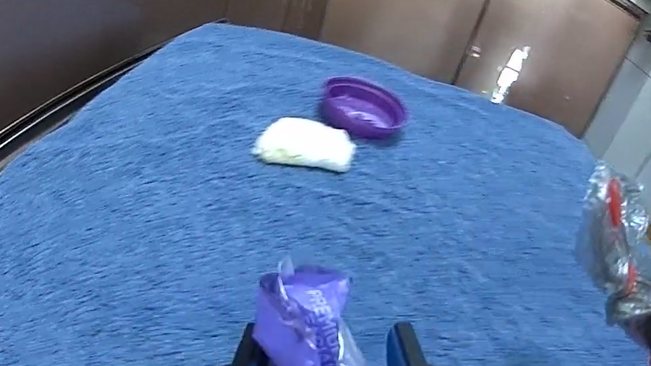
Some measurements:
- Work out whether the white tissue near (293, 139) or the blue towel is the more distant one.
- The white tissue.
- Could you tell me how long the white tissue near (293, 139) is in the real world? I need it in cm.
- 7.6 cm.
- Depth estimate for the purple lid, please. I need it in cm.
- 37.7 cm.
